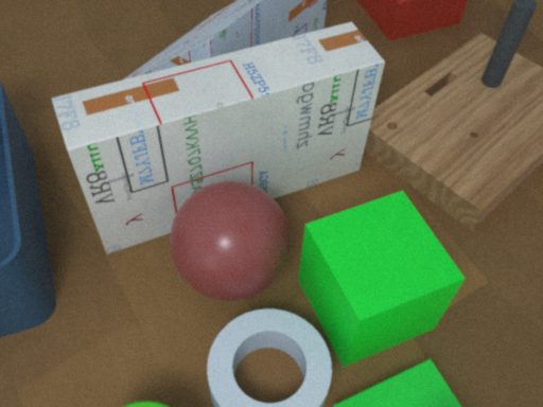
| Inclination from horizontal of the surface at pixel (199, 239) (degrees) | 39 |
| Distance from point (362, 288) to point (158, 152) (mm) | 107 |
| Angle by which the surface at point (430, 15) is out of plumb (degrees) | 0 |
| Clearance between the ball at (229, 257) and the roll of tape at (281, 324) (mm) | 7 |
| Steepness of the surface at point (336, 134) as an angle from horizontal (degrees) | 90 |
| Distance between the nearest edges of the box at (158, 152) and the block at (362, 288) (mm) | 51 |
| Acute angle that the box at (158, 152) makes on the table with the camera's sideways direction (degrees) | 24 |
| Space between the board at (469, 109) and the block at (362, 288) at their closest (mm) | 45 |
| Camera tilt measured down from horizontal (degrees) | 53 |
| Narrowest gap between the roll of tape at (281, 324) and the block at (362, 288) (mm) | 8 |
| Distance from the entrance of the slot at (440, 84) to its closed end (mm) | 11 |
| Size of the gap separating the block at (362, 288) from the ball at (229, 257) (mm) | 6 |
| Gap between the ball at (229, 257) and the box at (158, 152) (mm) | 5 |
